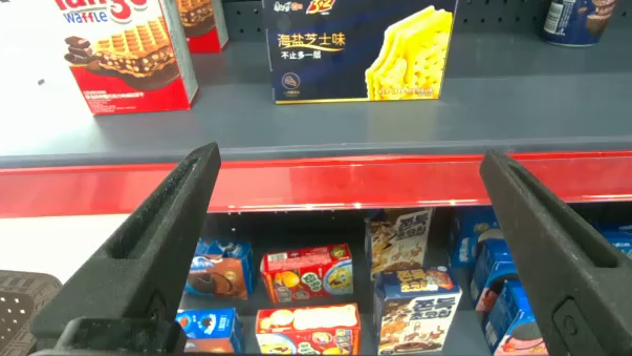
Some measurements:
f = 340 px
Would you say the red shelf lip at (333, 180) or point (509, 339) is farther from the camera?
point (509, 339)

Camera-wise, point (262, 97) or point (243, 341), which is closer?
point (262, 97)

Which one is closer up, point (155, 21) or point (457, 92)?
point (155, 21)

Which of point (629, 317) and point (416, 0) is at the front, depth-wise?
point (629, 317)

